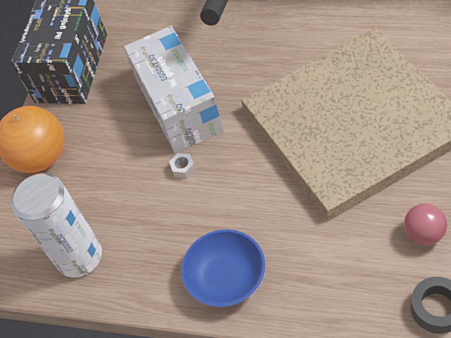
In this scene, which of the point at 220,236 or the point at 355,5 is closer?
the point at 220,236

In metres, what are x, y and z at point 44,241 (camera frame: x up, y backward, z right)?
(-0.072, -0.723, -0.180)

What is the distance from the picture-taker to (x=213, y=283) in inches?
30.01

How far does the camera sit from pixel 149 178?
855 mm

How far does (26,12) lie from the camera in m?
2.458

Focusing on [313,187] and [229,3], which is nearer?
[313,187]

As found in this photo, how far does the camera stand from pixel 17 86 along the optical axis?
226.9cm

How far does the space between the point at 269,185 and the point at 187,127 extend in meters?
0.116

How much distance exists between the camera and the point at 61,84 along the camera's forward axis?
2.976 ft

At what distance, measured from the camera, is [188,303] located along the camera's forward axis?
759mm

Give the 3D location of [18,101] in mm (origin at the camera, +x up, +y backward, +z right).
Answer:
(208, -2235, -633)

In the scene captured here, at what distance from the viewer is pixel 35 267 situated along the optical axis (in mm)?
810

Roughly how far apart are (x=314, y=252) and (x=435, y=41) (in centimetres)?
32.7

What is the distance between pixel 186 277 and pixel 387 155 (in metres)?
0.254

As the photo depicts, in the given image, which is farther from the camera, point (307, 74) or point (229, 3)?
point (229, 3)

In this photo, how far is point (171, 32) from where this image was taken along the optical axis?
0.889 meters

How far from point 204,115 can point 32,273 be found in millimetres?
261
